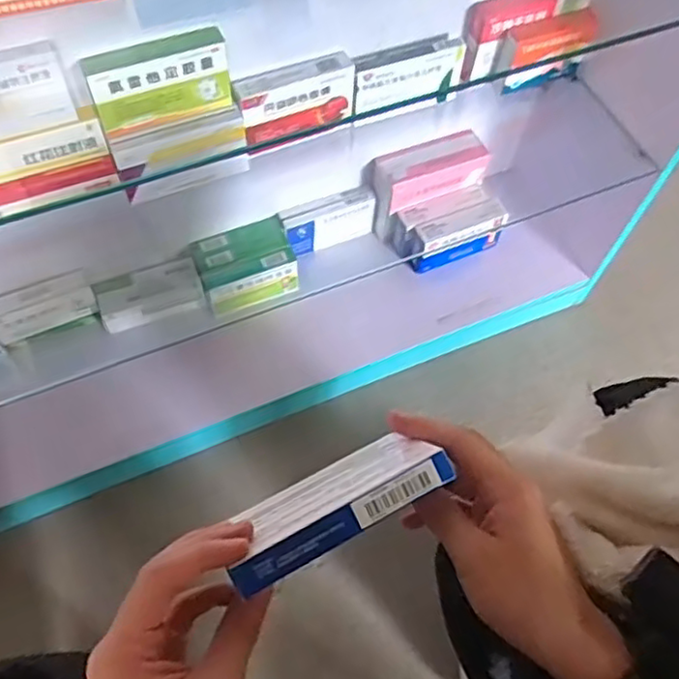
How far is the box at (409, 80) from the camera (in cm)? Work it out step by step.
Edge pixels: (355, 92), (462, 62)
True size: about 13.8 cm
Size in the image = sqrt((462 - 355)^2 + (92 - 62)^2) = 111 px
Focal length: about 670 px
Depth = focal length * true size / size in the image = 670 * 13.8 / 111 = 83.3 cm
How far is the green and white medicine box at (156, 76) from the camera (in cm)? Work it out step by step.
Edge pixels: (92, 100), (228, 64)
True size: about 14.4 cm
Size in the image = sqrt((228 - 92)^2 + (100 - 64)^2) = 141 px
Depth = focal length * true size / size in the image = 670 * 14.4 / 141 = 68.4 cm
